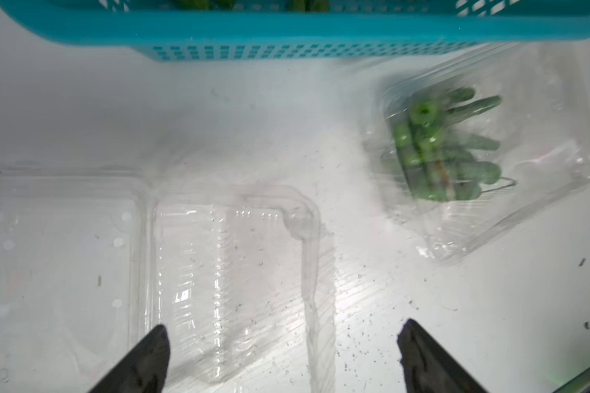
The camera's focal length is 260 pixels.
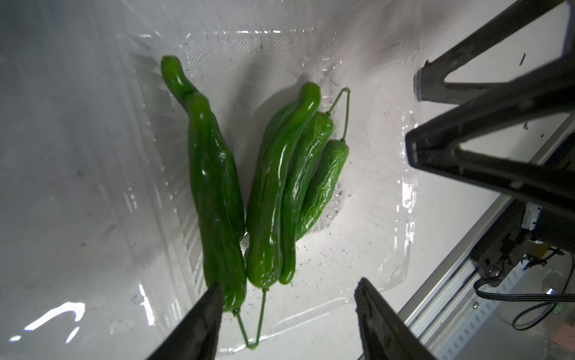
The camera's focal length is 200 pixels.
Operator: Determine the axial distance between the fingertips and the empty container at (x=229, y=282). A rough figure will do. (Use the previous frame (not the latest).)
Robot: Around 10 cm forward.
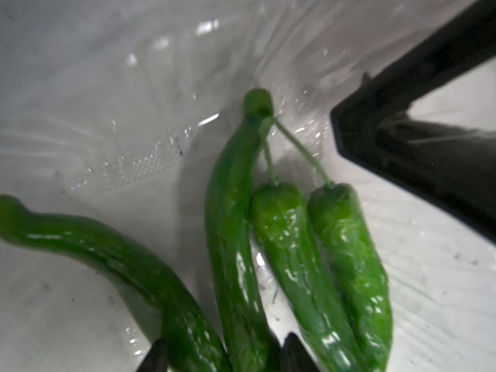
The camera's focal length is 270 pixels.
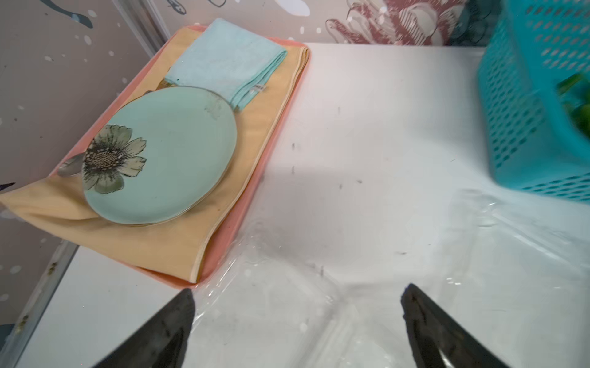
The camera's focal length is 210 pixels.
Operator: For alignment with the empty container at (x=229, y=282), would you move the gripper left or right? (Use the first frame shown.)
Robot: I'd say left.
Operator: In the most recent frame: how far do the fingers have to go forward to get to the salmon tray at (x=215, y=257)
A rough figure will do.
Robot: Looks like 10 cm.
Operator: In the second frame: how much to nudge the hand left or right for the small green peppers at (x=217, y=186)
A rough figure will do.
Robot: 4 cm to the left, approximately.
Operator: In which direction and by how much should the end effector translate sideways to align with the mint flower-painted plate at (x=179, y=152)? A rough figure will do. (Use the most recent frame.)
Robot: It comes to 15 cm to the left.
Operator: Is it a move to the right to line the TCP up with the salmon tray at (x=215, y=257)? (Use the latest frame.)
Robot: No.
